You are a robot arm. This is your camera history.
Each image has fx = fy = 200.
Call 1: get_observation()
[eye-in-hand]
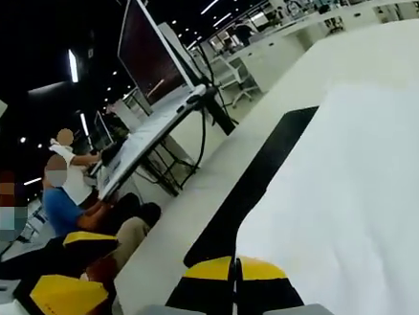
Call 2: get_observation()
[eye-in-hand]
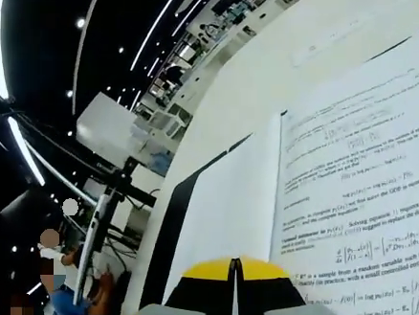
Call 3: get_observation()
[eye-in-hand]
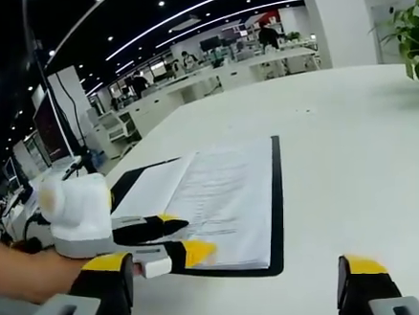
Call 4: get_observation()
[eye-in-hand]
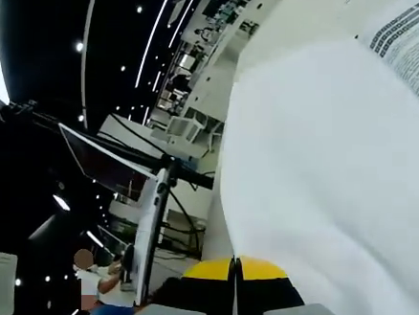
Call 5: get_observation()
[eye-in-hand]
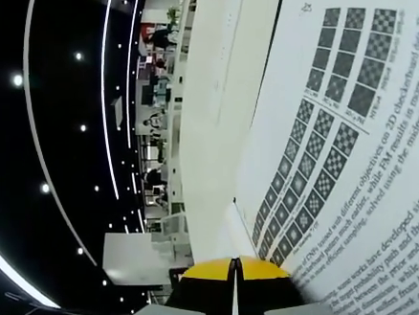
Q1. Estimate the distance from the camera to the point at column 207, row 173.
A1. 0.34 meters

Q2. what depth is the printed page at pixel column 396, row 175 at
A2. 0.04 meters

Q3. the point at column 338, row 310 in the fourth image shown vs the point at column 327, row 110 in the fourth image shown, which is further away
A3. The point at column 327, row 110 in the fourth image shown

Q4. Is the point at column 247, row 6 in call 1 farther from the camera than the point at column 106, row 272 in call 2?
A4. Yes

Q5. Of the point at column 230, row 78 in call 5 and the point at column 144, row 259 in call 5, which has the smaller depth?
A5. The point at column 230, row 78 in call 5

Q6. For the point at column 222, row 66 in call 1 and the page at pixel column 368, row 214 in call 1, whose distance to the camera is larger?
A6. The point at column 222, row 66 in call 1

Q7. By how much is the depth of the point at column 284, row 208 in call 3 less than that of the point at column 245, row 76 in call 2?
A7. 0.22 meters

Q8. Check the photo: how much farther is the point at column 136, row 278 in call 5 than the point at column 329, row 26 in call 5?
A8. 3.67 meters

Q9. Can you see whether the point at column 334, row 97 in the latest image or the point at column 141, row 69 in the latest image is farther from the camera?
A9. The point at column 141, row 69 in the latest image

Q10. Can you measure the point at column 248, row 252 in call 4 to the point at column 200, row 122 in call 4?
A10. 2.86 meters

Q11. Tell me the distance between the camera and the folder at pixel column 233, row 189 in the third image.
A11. 0.32 meters

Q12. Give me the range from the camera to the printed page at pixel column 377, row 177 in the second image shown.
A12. 0.09 meters

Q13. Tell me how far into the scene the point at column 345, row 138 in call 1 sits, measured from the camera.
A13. 0.21 meters

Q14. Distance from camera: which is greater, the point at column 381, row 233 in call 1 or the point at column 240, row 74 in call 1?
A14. The point at column 240, row 74 in call 1

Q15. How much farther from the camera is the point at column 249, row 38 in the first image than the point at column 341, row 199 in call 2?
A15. 3.52 meters

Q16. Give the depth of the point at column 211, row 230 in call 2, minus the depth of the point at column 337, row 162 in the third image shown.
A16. -0.06 meters

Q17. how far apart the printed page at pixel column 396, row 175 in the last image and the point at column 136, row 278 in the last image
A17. 4.88 meters

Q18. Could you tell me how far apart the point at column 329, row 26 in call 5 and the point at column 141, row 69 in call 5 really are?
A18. 5.07 meters

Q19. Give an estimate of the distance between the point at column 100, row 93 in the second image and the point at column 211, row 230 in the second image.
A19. 5.10 meters

